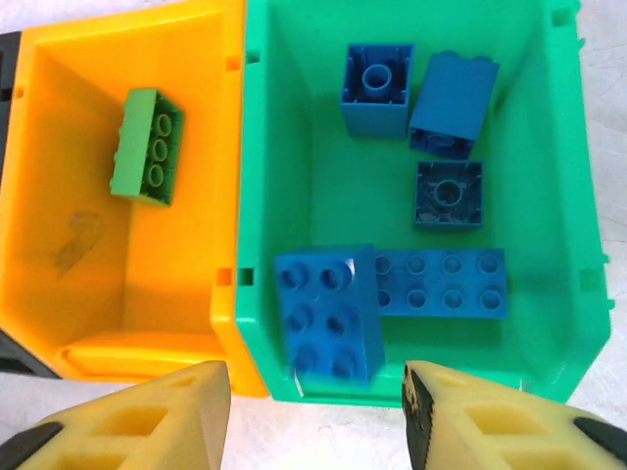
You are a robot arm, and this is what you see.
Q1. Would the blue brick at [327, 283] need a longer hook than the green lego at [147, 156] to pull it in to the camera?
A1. No.

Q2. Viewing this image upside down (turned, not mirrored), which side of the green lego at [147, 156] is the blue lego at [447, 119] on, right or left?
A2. Left.

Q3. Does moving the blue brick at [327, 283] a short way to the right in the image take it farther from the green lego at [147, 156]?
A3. Yes.

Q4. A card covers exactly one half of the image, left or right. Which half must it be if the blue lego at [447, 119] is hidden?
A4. Right.

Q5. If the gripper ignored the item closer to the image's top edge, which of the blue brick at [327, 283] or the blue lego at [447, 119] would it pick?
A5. The blue brick.

